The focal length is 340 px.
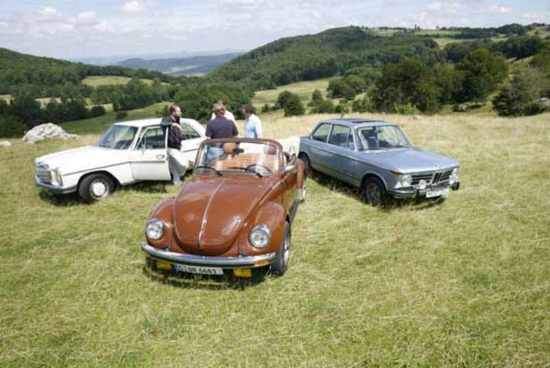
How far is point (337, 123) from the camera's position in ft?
28.8

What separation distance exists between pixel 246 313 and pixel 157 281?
144 cm

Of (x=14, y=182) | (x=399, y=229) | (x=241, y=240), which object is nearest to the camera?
(x=241, y=240)

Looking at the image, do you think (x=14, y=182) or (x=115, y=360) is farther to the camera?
(x=14, y=182)

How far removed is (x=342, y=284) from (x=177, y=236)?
7.48 ft

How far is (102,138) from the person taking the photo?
334 inches

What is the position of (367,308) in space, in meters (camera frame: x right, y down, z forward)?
(1.10, 1.48, 4.09)

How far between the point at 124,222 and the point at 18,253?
1717 mm

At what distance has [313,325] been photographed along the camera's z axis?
3828mm

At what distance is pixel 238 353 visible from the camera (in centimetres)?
343

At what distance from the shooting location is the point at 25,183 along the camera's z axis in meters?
9.53

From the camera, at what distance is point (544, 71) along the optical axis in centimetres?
4781

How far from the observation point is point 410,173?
262 inches

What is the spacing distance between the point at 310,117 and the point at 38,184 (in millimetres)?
20131

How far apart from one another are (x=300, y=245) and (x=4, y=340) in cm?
399

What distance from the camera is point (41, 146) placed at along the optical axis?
594 inches

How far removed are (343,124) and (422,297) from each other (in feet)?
16.8

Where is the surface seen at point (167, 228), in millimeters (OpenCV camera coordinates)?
(-1372, 570, 4375)

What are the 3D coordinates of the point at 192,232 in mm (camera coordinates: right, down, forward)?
(-1008, 591, 4211)

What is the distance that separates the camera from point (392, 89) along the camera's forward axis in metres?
54.1

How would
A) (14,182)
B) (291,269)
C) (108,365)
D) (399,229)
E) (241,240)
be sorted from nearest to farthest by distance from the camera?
(108,365) < (241,240) < (291,269) < (399,229) < (14,182)

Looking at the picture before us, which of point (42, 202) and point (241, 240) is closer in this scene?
point (241, 240)
